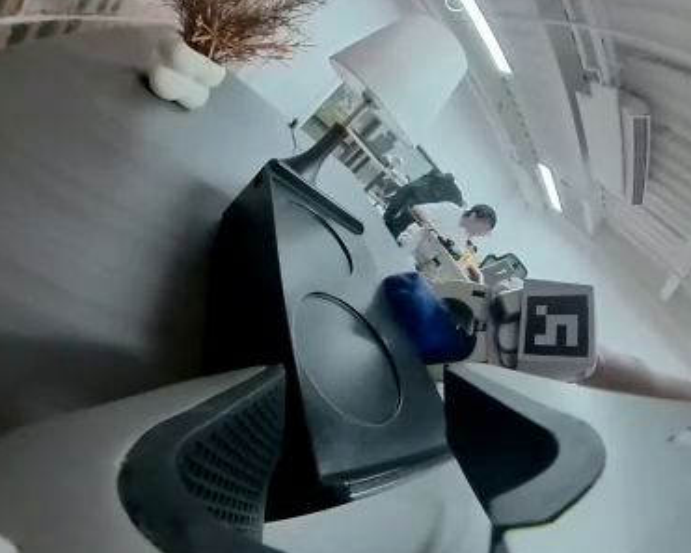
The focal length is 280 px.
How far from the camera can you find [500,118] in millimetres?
2961

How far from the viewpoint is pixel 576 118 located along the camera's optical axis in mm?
2004

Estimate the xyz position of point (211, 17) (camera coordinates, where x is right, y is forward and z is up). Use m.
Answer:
(-0.166, 0.228, 0.296)

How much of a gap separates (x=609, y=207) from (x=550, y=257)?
1.126 m

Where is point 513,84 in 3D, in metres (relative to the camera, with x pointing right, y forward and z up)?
(1.976, 2.474, 2.172)

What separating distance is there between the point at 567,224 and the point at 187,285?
192.65 inches

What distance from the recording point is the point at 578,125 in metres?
2.069

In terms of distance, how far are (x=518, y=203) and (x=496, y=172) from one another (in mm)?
645

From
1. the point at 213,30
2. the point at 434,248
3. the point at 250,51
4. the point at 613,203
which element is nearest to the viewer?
the point at 213,30

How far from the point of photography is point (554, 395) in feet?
0.248

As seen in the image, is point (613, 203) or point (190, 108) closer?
point (190, 108)

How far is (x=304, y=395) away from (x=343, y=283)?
0.091 m

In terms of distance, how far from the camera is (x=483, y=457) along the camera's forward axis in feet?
0.289

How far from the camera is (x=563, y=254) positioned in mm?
3539

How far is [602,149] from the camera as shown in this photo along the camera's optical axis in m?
1.978

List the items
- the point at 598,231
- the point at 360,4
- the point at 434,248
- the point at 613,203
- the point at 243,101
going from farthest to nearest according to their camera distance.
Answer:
1. the point at 598,231
2. the point at 613,203
3. the point at 360,4
4. the point at 434,248
5. the point at 243,101

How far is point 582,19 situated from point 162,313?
264.0 centimetres

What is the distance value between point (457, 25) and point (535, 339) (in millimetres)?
3500

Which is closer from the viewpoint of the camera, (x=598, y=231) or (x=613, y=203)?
(x=613, y=203)

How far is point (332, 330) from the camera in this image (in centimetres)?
15.9

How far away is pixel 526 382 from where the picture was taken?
0.291ft

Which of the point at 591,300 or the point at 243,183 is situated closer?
the point at 591,300

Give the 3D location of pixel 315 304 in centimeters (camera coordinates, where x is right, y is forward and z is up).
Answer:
(-1.7, 16.1, -1.6)
